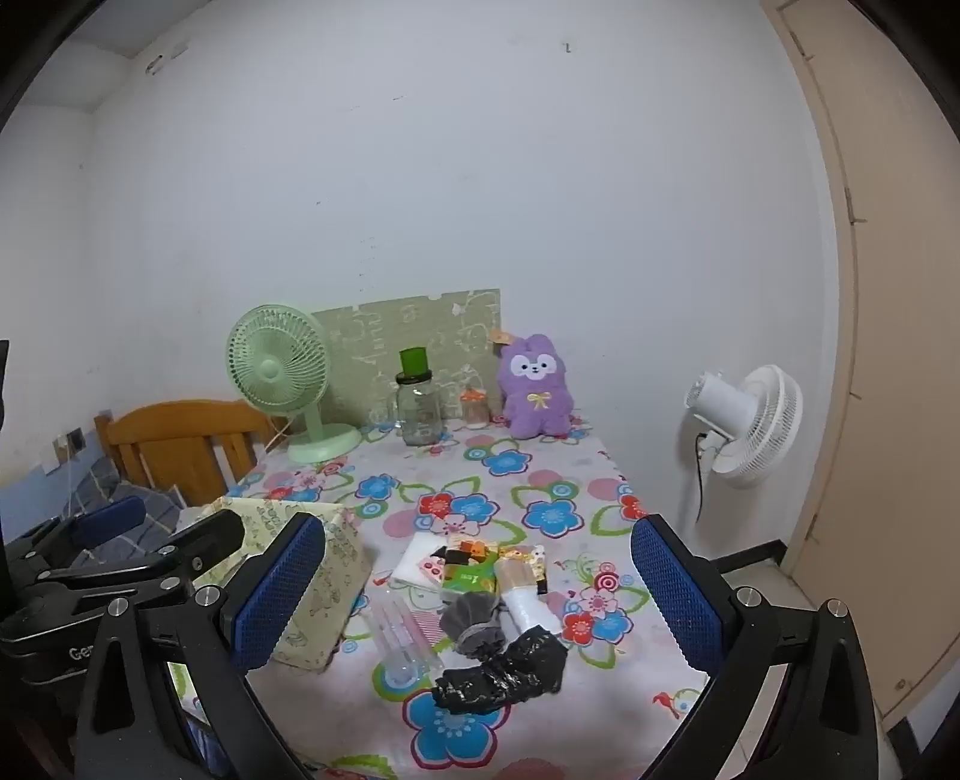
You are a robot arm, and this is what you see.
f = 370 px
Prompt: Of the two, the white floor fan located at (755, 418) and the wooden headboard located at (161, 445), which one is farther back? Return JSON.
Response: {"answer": "wooden headboard"}

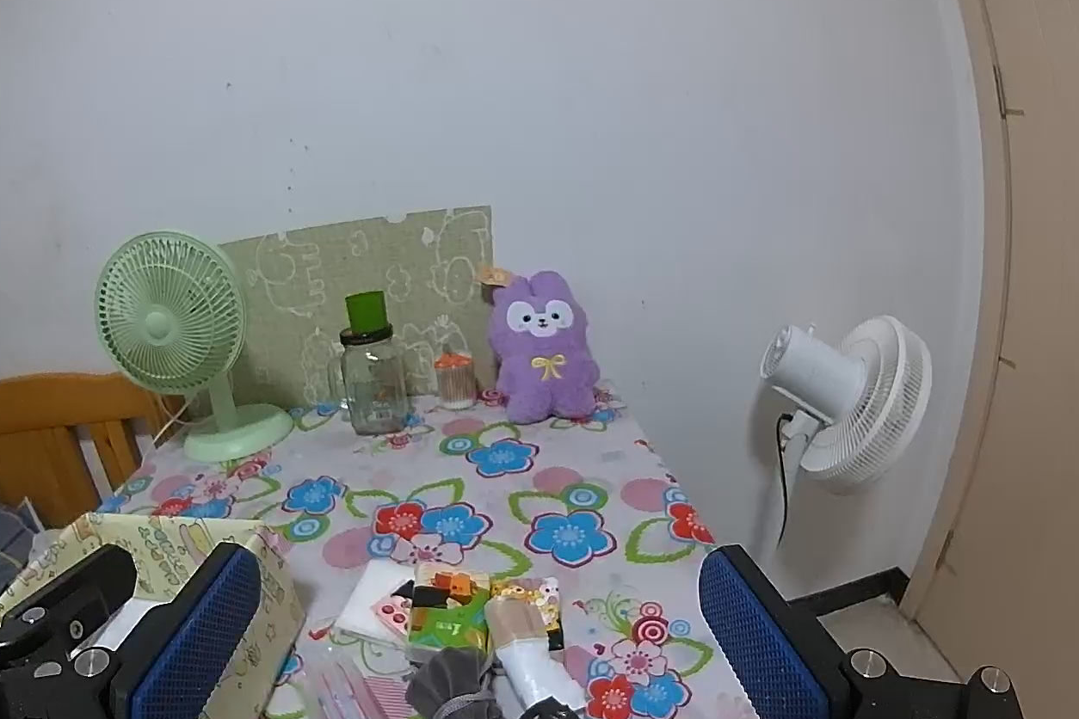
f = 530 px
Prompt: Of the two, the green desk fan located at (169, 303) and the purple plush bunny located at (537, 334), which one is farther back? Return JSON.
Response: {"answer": "purple plush bunny"}

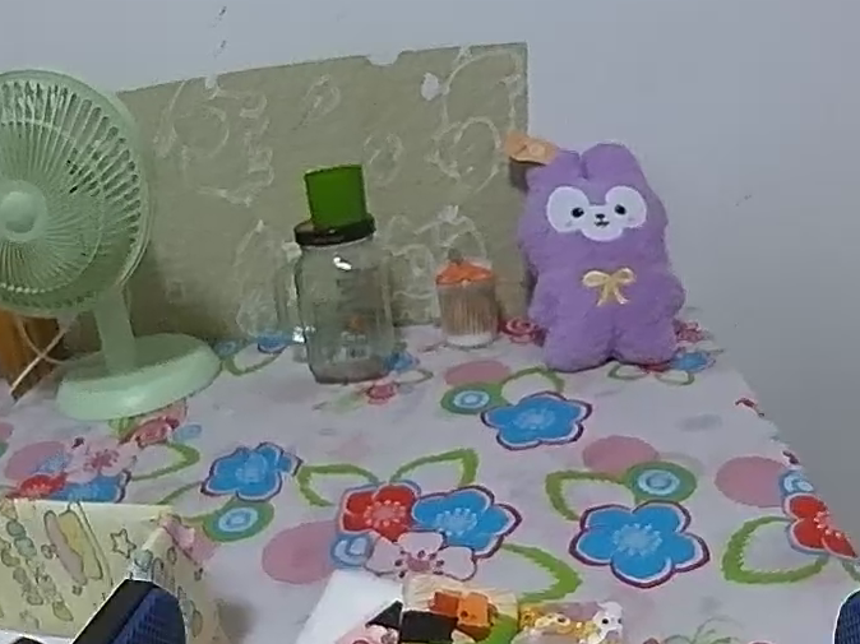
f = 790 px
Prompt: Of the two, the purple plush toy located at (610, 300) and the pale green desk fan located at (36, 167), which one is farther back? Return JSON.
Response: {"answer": "purple plush toy"}

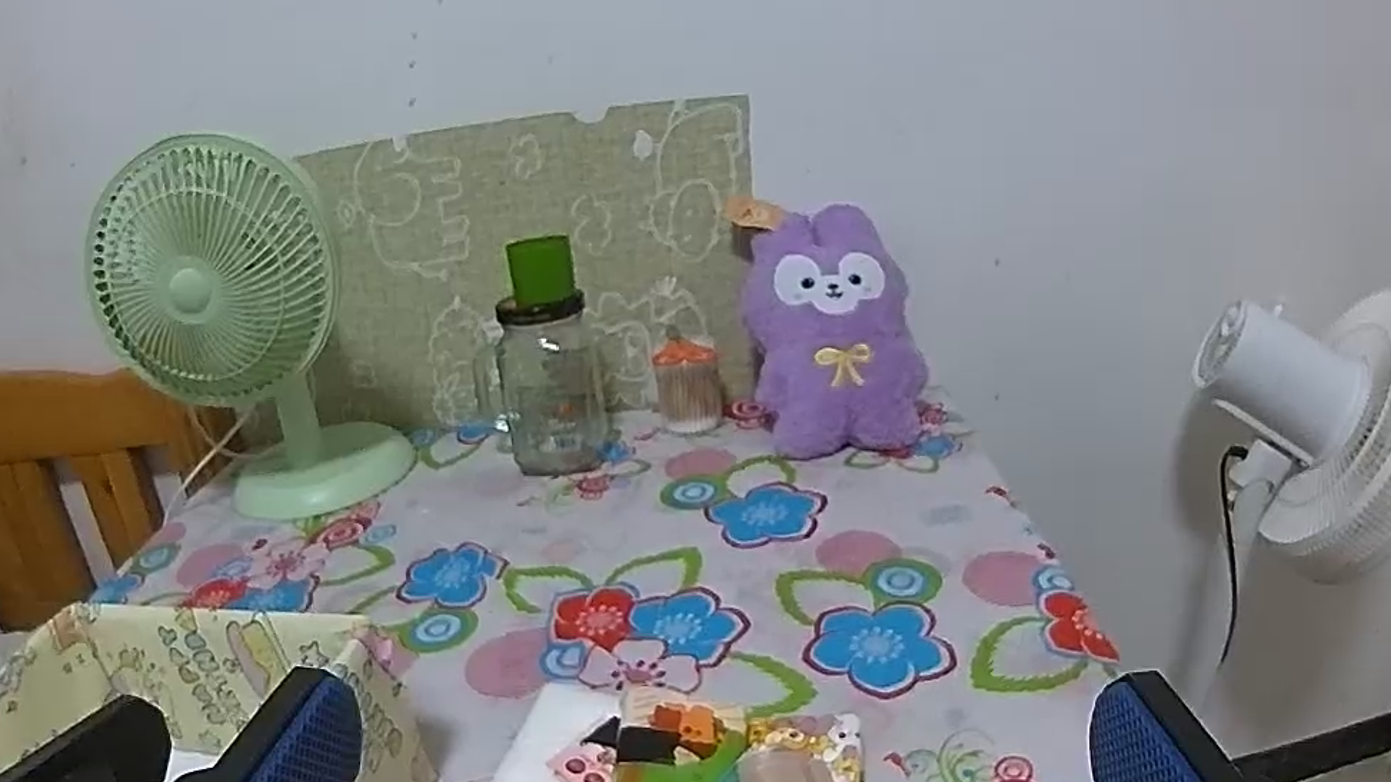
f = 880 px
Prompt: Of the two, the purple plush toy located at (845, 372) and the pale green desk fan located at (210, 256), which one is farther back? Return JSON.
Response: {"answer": "purple plush toy"}

